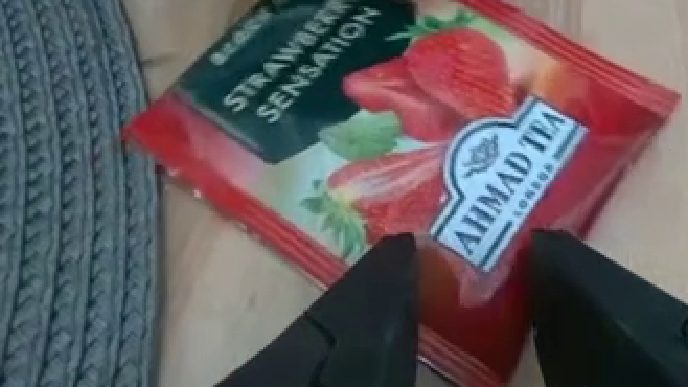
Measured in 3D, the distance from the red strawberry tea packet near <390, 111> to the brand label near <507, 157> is 25 mm.
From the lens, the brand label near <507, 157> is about 131 mm away.
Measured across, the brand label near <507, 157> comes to 19 mm.
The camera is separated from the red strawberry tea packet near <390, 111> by 135 mm.
